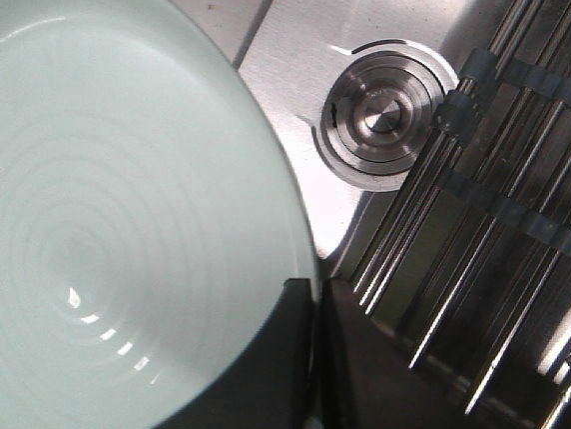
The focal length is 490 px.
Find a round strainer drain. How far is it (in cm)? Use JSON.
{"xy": [380, 104], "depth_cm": 43.6}
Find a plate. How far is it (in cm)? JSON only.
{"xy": [154, 229], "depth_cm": 13.9}
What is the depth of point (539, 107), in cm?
34.6
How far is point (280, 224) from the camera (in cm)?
12.6
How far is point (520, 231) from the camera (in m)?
0.367
